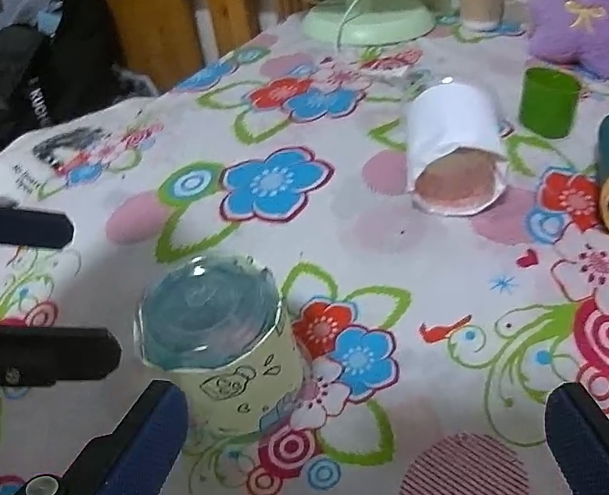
For the spot at pixel (18,54) and the spot at pixel (152,193), which is farther from the camera?
1) the spot at pixel (18,54)
2) the spot at pixel (152,193)
1) the spot at pixel (18,54)

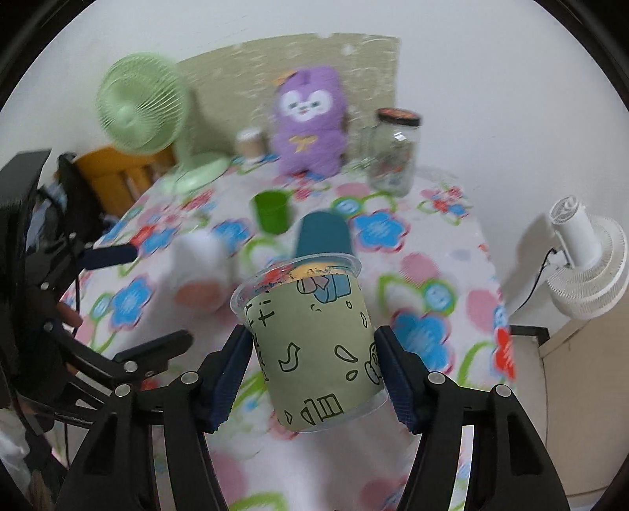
For the spot at pixel (153,245) and the spot at pixel (370,436), which is farther from the camera?
1) the spot at pixel (153,245)
2) the spot at pixel (370,436)
1) the spot at pixel (153,245)

